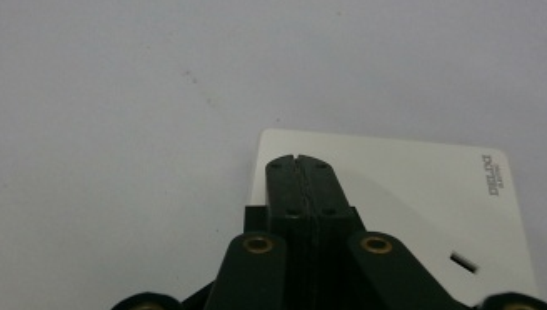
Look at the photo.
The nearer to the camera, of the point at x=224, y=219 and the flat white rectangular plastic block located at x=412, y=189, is the flat white rectangular plastic block located at x=412, y=189.
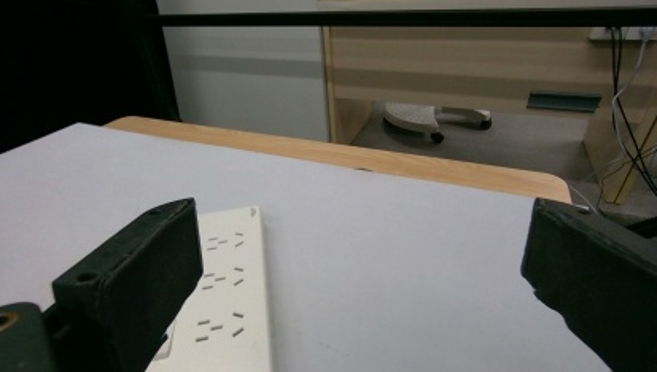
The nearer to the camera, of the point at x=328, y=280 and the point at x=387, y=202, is the point at x=328, y=280.
